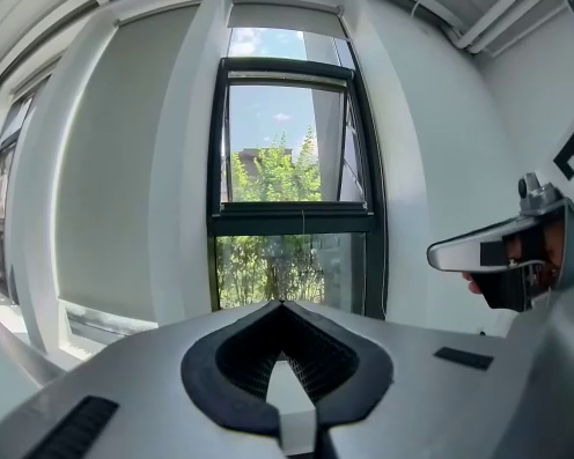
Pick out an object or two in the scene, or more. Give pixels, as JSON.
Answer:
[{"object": "pale cassette", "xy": [285, 14]}, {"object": "thin cord", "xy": [302, 223]}]

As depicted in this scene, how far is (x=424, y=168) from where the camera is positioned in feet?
1.664

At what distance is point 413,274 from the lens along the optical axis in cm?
59.5

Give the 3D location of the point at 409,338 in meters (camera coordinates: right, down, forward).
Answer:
(0.052, 0.047, 0.061)

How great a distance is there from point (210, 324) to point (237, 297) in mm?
801

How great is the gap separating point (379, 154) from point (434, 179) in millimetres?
296

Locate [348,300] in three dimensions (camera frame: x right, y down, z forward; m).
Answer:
(0.338, 0.389, 0.907)

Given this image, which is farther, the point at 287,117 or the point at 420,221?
the point at 287,117

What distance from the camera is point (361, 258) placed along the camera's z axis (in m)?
0.869

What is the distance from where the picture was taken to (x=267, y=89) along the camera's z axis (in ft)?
2.683

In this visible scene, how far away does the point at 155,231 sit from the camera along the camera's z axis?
1.231 ft

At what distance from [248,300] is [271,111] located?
39.58 inches

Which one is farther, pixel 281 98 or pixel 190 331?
pixel 281 98

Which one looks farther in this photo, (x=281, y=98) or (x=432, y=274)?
(x=281, y=98)

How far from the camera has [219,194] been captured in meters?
0.656

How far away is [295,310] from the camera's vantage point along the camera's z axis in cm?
9.7

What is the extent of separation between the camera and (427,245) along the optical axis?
53.2cm

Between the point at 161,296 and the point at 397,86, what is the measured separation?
1.112m
